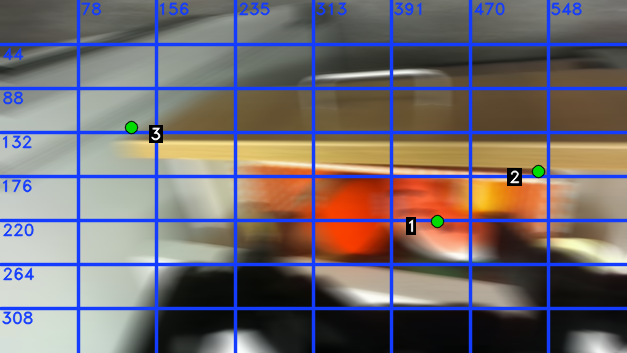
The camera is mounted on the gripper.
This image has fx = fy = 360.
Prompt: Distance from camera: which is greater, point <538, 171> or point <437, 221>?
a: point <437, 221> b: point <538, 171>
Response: a

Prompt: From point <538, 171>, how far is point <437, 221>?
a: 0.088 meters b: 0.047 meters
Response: a

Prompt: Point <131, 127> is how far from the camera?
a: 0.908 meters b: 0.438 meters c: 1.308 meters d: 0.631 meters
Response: b

